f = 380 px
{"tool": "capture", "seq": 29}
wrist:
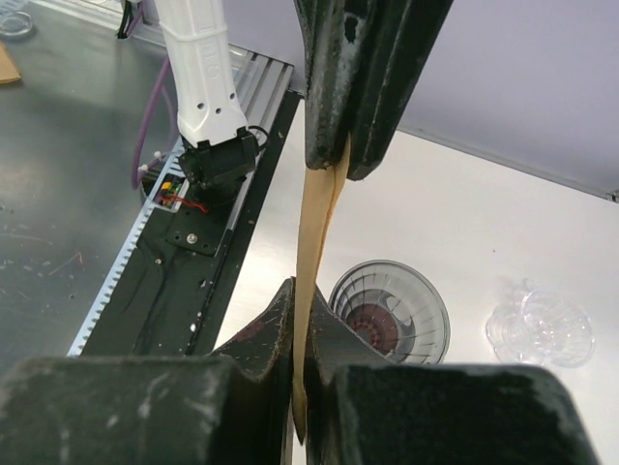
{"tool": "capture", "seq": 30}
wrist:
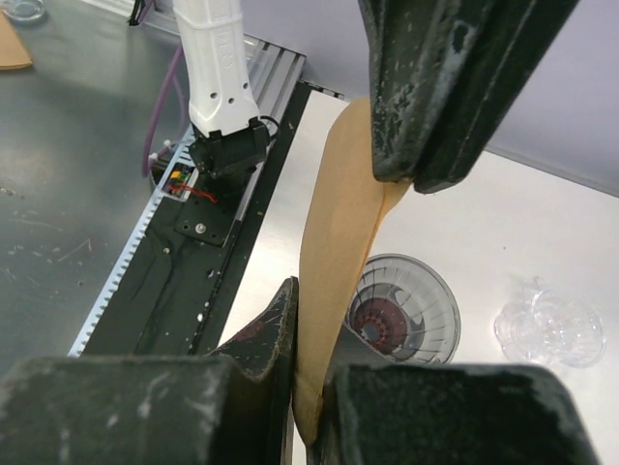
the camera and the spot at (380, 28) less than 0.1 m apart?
yes
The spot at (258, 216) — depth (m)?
Looks like 0.558 m.
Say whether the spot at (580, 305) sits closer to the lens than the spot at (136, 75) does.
yes
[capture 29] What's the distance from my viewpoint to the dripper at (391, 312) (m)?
Roughly 0.363 m from the viewpoint.
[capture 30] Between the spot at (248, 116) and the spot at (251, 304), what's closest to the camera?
It's the spot at (248, 116).
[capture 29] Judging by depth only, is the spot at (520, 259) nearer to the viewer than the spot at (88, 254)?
no
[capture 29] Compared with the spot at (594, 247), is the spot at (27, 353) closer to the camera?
yes
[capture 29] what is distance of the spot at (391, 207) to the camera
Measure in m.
0.617 m or so.
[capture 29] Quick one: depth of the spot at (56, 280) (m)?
Close to 0.467 m.
